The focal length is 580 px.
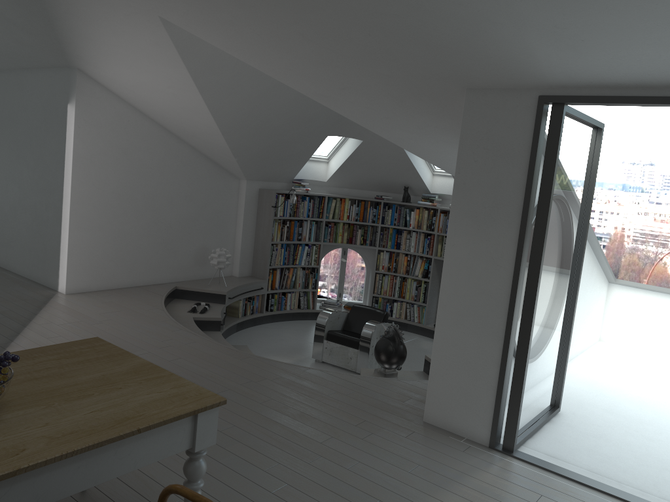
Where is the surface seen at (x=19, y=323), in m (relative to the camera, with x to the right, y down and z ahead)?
(-3.05, 0.87, 5.60)

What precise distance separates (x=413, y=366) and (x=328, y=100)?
160 inches

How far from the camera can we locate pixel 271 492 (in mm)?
3199

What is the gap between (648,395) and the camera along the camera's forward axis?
5.42m

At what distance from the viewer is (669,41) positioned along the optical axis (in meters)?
2.96

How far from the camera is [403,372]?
230 inches

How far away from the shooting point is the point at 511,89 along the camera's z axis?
3.86 m

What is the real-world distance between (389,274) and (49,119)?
17.7 ft

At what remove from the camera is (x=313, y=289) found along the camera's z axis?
30.8 feet

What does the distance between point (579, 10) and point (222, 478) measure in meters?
3.18

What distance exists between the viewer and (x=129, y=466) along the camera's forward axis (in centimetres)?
215

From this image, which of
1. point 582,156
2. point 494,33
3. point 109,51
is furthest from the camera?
point 582,156

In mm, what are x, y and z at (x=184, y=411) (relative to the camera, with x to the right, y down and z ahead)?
(-592, 702, 2286)

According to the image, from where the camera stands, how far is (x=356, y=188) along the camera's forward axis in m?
9.61

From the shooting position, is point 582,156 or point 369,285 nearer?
point 369,285

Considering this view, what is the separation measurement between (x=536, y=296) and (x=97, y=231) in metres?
5.29

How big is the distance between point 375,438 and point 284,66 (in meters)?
2.94

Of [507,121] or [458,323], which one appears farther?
[458,323]

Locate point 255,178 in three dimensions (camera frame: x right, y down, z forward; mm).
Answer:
(-1193, -824, 8700)

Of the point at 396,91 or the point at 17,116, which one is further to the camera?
the point at 17,116

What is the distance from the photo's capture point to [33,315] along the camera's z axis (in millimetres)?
5892

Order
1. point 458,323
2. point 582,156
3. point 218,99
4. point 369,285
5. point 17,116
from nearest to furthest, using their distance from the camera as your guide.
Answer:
1. point 458,323
2. point 218,99
3. point 17,116
4. point 369,285
5. point 582,156

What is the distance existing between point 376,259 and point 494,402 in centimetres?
548
